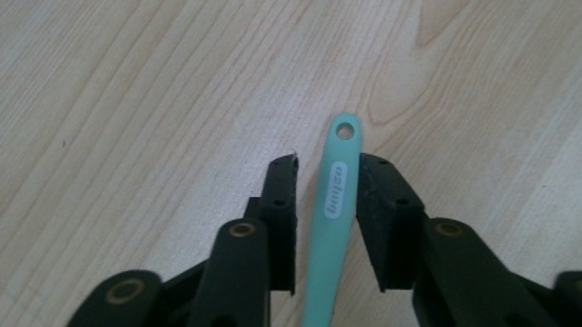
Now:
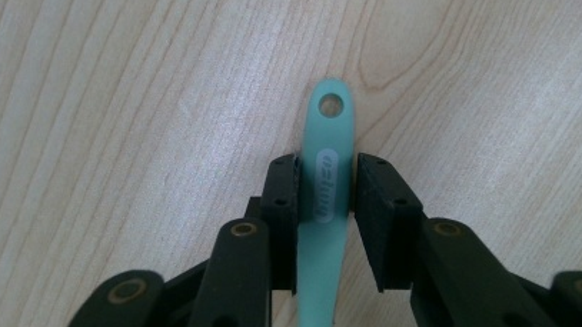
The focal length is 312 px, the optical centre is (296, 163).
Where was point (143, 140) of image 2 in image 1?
[204, 146]
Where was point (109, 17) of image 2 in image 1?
[196, 60]
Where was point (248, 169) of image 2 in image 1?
hidden
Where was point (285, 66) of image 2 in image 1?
[314, 102]
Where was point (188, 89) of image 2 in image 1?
[242, 112]
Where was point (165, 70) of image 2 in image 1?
[228, 98]
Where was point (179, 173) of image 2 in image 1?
[226, 173]
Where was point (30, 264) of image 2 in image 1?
[99, 233]
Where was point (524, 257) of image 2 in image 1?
hidden
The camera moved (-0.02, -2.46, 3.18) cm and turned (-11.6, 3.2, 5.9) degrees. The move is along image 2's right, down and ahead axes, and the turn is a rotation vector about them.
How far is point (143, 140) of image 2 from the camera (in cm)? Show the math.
Match in image 1: (204, 146)
Lens distortion: small
With the camera's turn undone = (204, 146) rotated by (11.6, -3.2, -5.9) degrees = (177, 91)
Parallax in y = 91 - 140 = -49 px
Pixels from centre = 91 - 163 = -72 px
Depth = (focal length * move down - pixels from centre * move ahead) / parallax = (312 * (-2.46) - (-72) * 3.18) / (-49) = (-767.52 - (-228.96)) / (-49) = -538.56 / (-49) = 11.0 cm
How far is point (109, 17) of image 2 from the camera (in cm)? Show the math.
Match in image 1: (196, 60)
Lens distortion: small
With the camera's turn undone = (196, 60) rotated by (11.6, -3.2, -5.9) degrees = (151, -6)
Parallax in x = 151 - 109 = 42 px
Pixels from centre = 151 - 296 = -145 px
Depth = (focal length * move right - pixels from centre * move ahead) / parallax = (312 * (-0.02) - (-145) * 3.18) / 42 = (-6.24 - (-461.1)) / 42 = 454.86 / 42 = 10.8 cm
